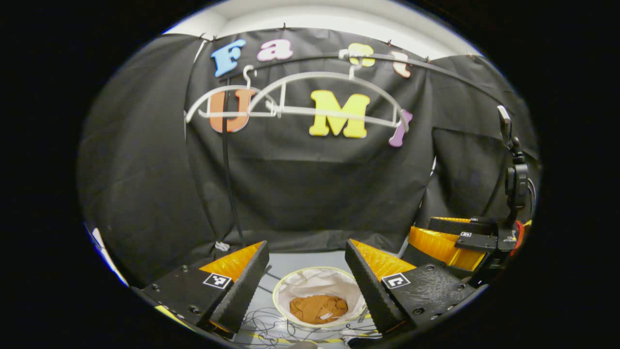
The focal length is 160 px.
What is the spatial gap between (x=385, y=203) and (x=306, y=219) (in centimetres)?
55.8

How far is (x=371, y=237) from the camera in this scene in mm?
1091

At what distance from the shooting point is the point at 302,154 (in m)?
0.821

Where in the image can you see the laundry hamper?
[285, 295]

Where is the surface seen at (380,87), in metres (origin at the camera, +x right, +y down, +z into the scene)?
(0.396, -0.570, 0.653)

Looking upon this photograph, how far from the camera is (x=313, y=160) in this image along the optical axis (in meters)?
0.838

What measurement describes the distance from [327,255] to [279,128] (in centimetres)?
107.6

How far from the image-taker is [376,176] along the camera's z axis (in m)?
0.899

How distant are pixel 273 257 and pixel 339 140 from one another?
1024 millimetres

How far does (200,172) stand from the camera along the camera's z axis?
0.813 meters

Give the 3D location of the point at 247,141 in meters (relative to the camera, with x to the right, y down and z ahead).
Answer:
(-0.335, -0.220, 0.772)

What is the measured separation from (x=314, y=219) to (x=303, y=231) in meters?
0.160

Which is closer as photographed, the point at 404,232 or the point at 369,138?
the point at 369,138

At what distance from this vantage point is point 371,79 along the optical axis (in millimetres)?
643

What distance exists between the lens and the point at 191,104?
2.057 feet

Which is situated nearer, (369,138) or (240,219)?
(369,138)

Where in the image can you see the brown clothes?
(318, 309)

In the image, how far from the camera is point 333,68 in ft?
2.071
